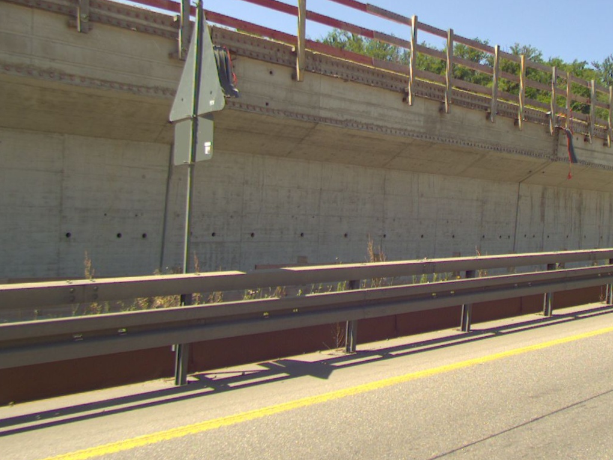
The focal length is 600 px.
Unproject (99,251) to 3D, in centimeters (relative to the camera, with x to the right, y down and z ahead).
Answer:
(-316, 30, 954)

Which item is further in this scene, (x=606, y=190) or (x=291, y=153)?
(x=606, y=190)

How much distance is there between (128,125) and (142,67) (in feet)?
3.36

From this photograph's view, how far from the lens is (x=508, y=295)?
25.4 ft

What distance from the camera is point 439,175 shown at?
13900 mm

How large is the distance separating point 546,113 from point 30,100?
1177 cm

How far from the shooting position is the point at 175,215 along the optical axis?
10.2 metres

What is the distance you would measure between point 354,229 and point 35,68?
6676 mm

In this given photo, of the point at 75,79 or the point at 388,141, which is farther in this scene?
the point at 388,141

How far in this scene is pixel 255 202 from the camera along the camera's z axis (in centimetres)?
1109

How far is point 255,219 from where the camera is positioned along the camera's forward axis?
11.1 metres

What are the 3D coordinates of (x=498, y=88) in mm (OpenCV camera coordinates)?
(4370, -3104, 13148)

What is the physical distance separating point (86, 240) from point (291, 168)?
3878 millimetres

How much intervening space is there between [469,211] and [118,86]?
30.1 ft

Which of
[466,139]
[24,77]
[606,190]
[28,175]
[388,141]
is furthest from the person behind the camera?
[606,190]

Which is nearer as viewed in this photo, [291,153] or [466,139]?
[291,153]

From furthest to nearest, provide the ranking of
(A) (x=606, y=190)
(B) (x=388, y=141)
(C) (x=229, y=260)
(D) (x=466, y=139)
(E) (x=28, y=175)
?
(A) (x=606, y=190) > (D) (x=466, y=139) > (B) (x=388, y=141) > (C) (x=229, y=260) > (E) (x=28, y=175)

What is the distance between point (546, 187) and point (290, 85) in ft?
32.2

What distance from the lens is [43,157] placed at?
9.00 m

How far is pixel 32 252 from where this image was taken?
29.6 feet

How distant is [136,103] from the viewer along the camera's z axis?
8841 millimetres

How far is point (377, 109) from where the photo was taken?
1127cm

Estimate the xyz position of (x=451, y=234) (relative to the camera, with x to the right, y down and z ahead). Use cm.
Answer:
(355, 11, 1430)
